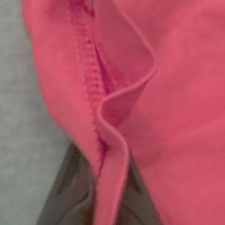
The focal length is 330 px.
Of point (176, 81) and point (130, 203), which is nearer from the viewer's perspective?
point (130, 203)

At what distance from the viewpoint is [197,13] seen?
0.124 metres

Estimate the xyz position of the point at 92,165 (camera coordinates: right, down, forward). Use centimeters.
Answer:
(-0.5, 1.4, 8.4)

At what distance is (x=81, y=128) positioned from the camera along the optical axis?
3.47 inches

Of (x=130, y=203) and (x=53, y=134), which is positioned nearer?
(x=130, y=203)

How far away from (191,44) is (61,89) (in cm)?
5.3

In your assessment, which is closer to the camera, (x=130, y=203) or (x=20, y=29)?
(x=130, y=203)

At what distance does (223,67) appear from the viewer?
0.119 meters

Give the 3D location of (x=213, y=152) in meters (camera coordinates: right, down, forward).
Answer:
(0.031, 0.012, 0.102)

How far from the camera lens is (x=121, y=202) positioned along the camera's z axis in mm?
77

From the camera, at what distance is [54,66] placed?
9.4 centimetres

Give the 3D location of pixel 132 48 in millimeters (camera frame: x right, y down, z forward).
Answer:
(6, -20, 103)

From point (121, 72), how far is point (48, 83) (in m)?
0.023

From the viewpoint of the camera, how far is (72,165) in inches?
3.36

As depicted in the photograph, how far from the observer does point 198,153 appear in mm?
102

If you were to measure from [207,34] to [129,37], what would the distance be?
36 millimetres

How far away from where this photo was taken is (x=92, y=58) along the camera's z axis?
0.321 ft

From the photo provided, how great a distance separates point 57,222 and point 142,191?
0.071ft

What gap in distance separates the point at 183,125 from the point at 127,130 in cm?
1.9

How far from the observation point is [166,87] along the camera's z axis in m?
0.111
